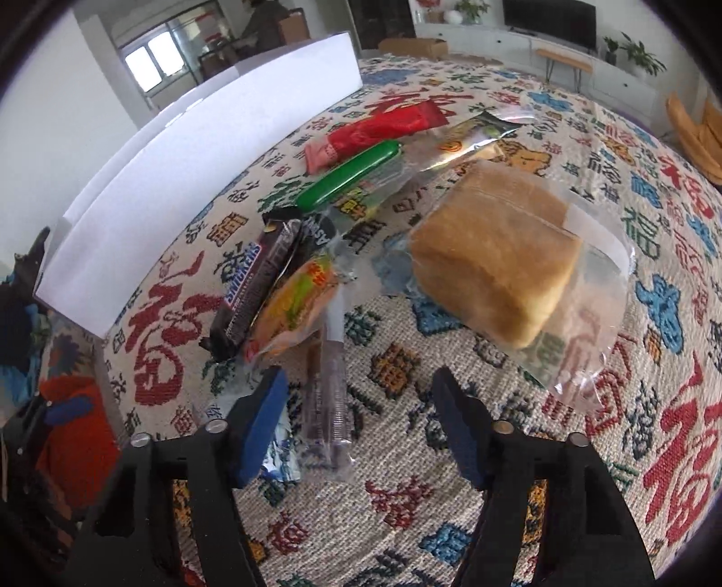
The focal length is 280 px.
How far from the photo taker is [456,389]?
0.301 feet

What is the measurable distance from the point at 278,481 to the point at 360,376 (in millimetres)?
71

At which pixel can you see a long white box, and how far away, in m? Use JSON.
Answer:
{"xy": [203, 158], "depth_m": 0.225}

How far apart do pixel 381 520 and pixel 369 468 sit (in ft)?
0.090

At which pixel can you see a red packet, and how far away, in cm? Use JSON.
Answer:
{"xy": [384, 127], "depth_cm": 20.9}

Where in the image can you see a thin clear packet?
[326, 407]

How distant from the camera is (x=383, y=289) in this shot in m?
0.158

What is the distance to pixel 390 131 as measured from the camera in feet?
0.693

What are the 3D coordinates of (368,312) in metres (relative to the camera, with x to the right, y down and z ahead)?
(0.007, 0.008, 0.153)

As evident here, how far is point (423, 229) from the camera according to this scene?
0.117m

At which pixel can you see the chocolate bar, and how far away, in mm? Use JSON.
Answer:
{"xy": [253, 289], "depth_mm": 158}

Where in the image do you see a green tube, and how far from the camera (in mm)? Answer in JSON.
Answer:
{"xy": [348, 179], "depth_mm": 187}

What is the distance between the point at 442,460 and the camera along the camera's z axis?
10.6cm

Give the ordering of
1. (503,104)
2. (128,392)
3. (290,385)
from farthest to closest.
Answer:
(503,104)
(128,392)
(290,385)

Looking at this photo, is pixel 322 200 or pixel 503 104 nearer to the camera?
pixel 322 200

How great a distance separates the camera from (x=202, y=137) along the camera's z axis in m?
0.211

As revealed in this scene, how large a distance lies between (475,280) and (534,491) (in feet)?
0.338

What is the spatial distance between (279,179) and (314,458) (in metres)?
0.234

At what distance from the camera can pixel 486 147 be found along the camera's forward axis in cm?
17.7

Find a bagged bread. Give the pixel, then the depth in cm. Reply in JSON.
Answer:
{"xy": [497, 258], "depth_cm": 9.8}

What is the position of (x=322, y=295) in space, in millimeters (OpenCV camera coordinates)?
(-15, -2, 121)

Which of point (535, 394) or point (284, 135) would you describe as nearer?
point (535, 394)

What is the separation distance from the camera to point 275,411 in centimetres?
9.9
